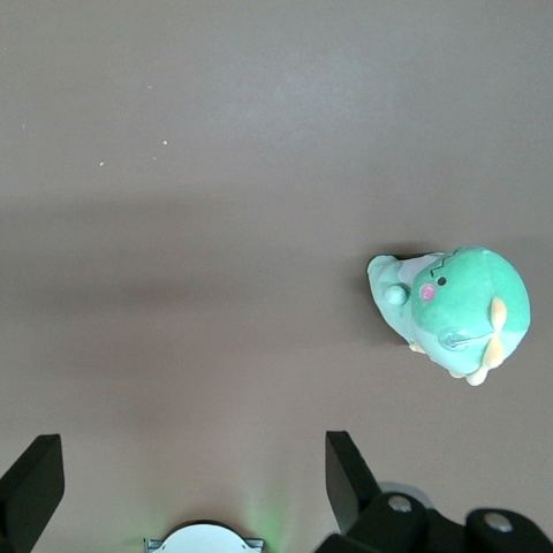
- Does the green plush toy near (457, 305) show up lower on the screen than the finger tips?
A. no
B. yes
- A
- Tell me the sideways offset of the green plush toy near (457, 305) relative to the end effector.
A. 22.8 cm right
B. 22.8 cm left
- A
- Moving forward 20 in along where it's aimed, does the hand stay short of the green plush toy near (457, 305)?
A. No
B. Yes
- A
